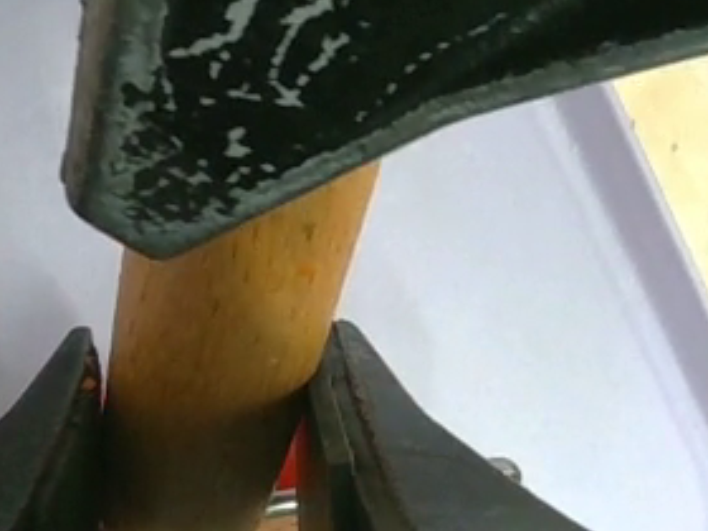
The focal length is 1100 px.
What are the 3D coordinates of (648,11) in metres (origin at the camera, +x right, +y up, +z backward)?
(0.020, 0.017, -0.076)

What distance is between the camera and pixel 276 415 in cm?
12.1

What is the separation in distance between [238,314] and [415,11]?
0.04 meters

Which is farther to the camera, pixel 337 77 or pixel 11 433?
pixel 11 433

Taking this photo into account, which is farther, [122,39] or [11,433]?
[11,433]

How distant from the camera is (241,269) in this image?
4.19 inches

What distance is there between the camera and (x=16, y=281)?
0.560 feet

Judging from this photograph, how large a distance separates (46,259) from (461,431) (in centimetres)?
9.2

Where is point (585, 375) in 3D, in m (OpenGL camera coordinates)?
(0.048, -0.023, -0.241)

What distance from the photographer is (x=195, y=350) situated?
11.2 cm

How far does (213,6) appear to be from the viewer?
7.1cm

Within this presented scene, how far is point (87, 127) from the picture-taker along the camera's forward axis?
0.08 metres

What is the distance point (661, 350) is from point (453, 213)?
6.6 cm

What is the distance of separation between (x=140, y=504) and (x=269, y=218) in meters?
0.04

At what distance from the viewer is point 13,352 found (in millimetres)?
171

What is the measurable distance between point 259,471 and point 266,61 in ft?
0.20

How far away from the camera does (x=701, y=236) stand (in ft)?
0.86

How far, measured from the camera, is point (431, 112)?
8.5 cm

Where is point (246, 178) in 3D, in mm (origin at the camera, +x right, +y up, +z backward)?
(-9, 7, -90)

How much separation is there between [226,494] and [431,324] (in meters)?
0.10
